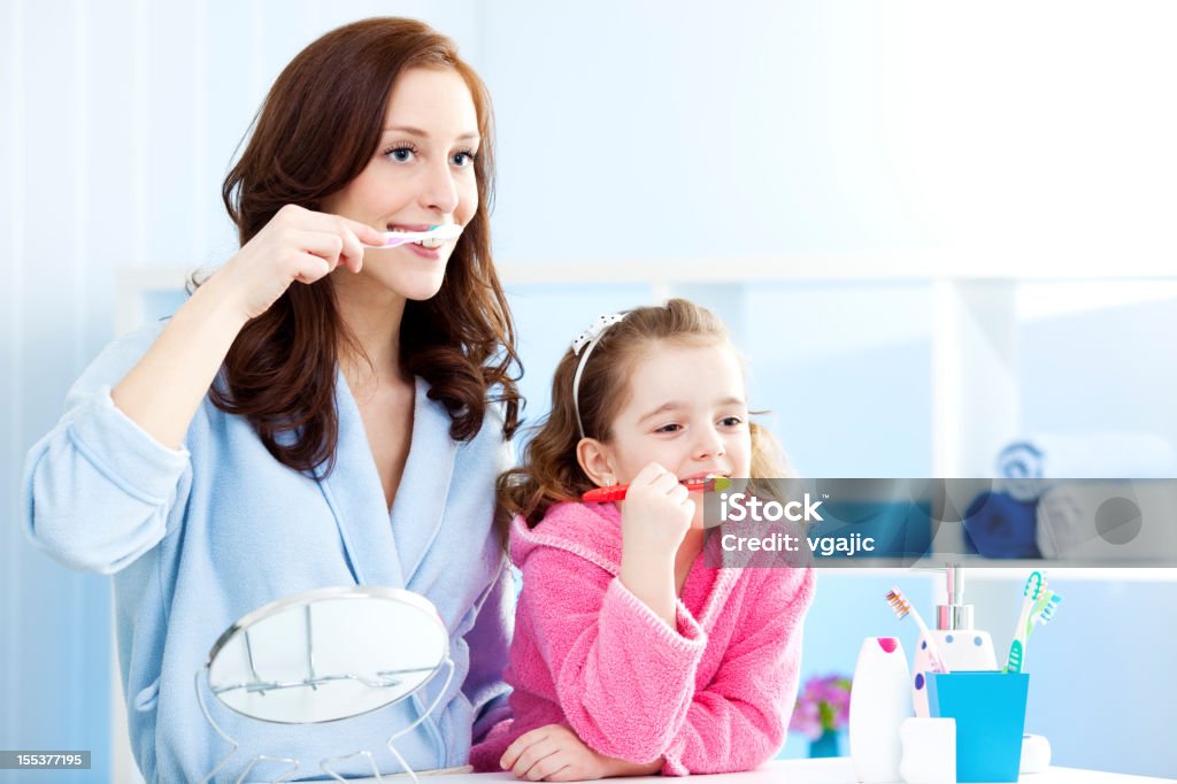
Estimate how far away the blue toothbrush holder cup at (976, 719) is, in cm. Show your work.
Edges: (979, 671), (979, 783)
Actual span across the view ≈ 9.2 cm
Apparent span = 783 - 671 = 112 px
Focal length ≈ 3690 px
Depth = focal length * actual span / apparent span = 3690 * 9.2 / 112 = 303.1 cm
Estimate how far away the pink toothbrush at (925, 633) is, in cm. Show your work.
Edges: (891, 588), (947, 672)
Actual span across the view ≈ 8.3 cm
Apparent span = sqrt((947 - 891)^2 + (672 - 588)^2) = 101 px
Depth = focal length * actual span / apparent span = 3690 * 8.3 / 101 = 303.2 cm
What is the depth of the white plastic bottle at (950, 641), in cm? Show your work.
Edges: (960, 567), (917, 716)
Actual span across the view ≈ 12.7 cm
Apparent span = sqrt((960 - 917)^2 + (716 - 567)^2) = 155 px
Depth = focal length * actual span / apparent span = 3690 * 12.7 / 155 = 302.3 cm
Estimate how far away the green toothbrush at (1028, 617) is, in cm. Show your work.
Edges: (1044, 573), (1017, 674)
Actual span across the view ≈ 8.6 cm
Apparent span = sqrt((1044 - 1017)^2 + (674 - 573)^2) = 105 px
Depth = focal length * actual span / apparent span = 3690 * 8.6 / 105 = 302.2 cm
